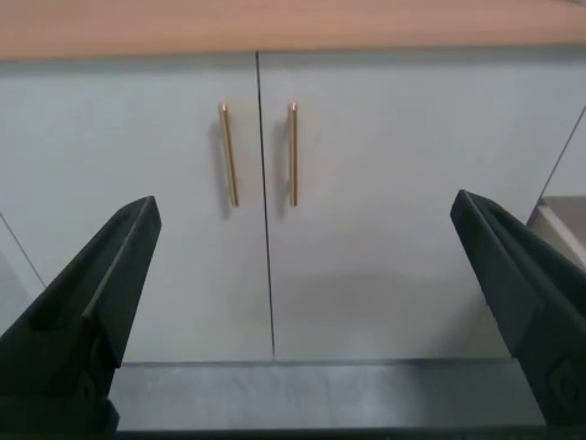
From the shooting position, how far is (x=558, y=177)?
1.768ft

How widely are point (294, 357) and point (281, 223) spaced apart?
1.178ft

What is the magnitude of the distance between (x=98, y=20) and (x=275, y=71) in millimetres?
204

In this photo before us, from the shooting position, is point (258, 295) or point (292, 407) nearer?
point (258, 295)

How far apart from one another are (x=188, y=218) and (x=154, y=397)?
501mm

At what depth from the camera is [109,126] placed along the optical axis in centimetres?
45.8

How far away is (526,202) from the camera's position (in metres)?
0.563

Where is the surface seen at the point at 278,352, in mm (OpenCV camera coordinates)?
(-29, 262, 784)

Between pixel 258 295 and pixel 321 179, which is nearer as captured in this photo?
pixel 321 179

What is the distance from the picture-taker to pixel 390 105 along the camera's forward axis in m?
0.458

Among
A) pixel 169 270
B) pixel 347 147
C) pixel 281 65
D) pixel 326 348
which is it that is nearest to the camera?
pixel 281 65

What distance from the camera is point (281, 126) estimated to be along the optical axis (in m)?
0.468

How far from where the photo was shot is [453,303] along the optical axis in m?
0.710

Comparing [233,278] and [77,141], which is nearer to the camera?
[77,141]

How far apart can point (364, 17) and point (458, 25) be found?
9.5 cm

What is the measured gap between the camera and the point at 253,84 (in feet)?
1.420

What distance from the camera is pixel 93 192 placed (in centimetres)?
51.8

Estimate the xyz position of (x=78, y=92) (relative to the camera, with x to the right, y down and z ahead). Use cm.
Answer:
(-23.7, -14.1, 43.0)

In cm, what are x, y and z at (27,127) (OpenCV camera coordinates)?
(-31.4, -10.9, 45.6)

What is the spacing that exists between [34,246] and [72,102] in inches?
10.18

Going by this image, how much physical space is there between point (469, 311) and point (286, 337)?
1.108 feet

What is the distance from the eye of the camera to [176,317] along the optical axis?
27.51 inches

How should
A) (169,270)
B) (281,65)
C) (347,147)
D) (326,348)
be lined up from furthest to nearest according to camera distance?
(326,348)
(169,270)
(347,147)
(281,65)
